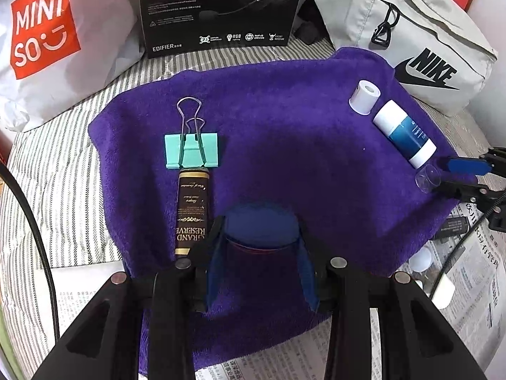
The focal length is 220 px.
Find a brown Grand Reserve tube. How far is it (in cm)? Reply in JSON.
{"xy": [191, 210], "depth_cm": 14.0}
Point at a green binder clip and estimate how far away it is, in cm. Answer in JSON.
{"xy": [192, 150], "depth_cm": 16.1}
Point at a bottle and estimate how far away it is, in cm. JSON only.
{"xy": [405, 132], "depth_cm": 19.0}
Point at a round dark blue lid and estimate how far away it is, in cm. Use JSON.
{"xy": [259, 226], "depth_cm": 10.0}
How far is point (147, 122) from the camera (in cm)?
16.7
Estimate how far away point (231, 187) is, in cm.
16.3
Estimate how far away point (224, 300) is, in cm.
12.0
